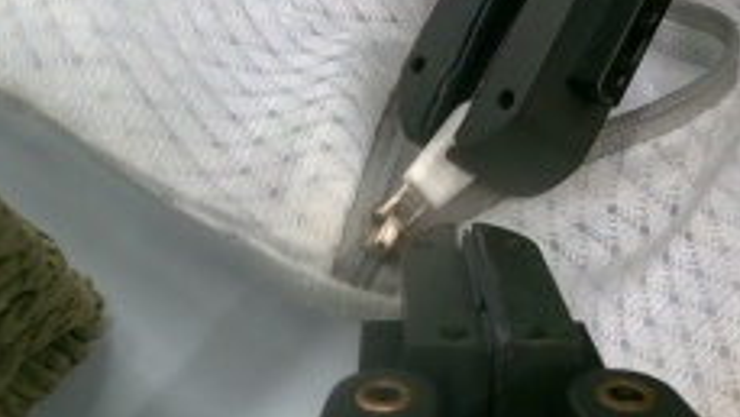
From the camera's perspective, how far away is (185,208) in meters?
0.139

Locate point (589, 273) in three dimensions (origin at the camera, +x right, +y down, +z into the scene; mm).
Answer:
(44, 13, 138)

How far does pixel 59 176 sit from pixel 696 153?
143 mm

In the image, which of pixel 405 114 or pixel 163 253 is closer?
pixel 405 114

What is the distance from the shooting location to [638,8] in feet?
0.330

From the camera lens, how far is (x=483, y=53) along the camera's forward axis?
11.4 centimetres

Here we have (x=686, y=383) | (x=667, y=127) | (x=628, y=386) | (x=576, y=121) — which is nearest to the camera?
(x=628, y=386)

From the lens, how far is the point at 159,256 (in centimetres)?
14.5

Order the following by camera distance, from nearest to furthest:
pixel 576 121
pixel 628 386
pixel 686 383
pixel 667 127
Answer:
1. pixel 628 386
2. pixel 576 121
3. pixel 686 383
4. pixel 667 127

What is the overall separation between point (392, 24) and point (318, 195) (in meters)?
0.054

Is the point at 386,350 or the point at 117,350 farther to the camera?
the point at 117,350

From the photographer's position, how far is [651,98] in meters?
0.167

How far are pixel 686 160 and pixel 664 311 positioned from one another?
0.043 m

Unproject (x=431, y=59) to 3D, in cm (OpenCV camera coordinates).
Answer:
(1.0, -2.4, 11.5)

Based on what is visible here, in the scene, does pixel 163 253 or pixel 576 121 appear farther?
pixel 163 253

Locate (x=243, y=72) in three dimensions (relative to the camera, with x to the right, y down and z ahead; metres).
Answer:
(-0.026, -0.028, 0.147)

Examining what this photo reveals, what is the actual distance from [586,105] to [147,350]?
0.300 ft

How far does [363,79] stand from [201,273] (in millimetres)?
52

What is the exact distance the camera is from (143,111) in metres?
0.141

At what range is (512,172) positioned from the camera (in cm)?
10.9

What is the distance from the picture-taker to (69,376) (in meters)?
0.131

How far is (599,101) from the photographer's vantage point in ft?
0.344
